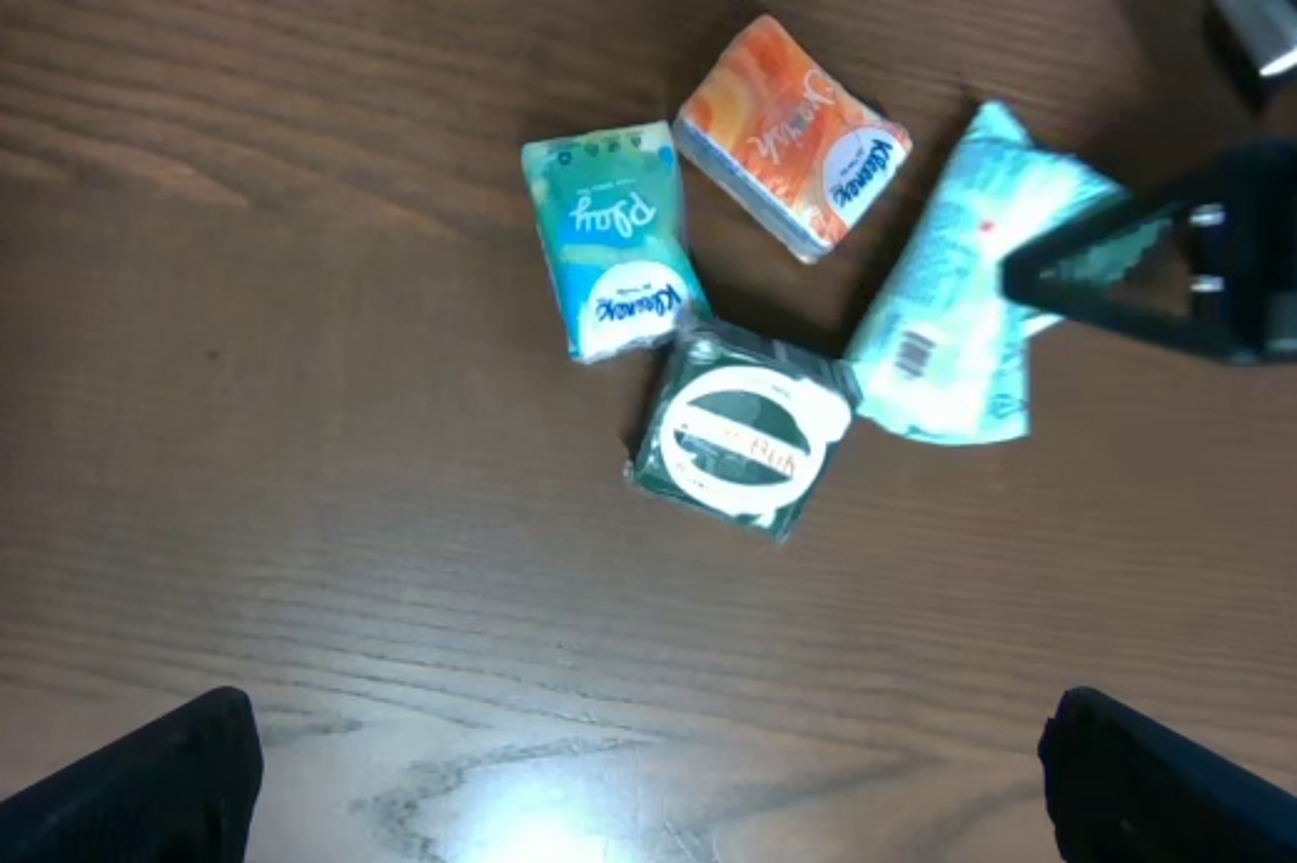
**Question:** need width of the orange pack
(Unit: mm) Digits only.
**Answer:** 73

